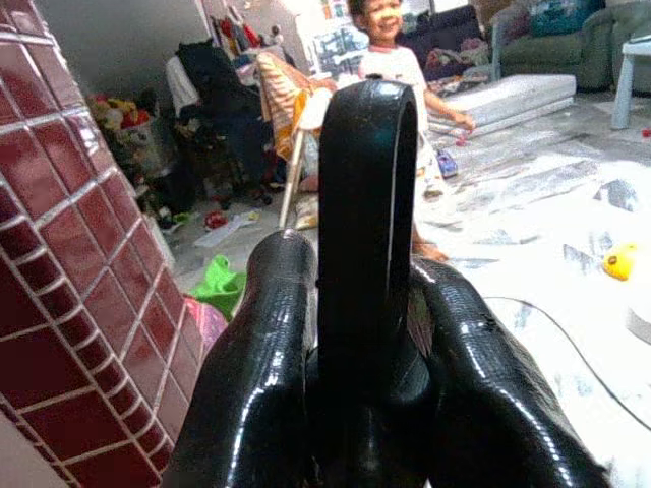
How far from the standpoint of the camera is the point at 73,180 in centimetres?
28.5

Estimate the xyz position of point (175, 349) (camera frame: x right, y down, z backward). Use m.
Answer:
(-0.142, 0.098, -0.380)

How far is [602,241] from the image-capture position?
4.634 ft

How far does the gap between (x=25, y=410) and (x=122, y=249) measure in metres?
0.127

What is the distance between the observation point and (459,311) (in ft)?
0.215

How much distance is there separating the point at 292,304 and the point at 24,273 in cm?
22.0

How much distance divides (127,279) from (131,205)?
89mm

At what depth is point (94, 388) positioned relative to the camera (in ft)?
0.839

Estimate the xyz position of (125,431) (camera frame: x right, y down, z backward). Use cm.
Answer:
(-13.6, 12.6, -27.4)

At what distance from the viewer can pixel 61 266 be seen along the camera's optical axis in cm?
23.7

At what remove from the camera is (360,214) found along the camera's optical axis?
0.061 m

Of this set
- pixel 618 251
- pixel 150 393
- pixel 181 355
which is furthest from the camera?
pixel 618 251

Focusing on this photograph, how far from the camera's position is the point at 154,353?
32.9 centimetres

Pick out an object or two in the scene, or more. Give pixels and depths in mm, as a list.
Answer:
- dustpan handle (366,203): 61 mm

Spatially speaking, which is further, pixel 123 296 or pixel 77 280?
pixel 123 296

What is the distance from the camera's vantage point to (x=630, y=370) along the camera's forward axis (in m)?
0.972

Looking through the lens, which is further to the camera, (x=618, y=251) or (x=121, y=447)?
(x=618, y=251)
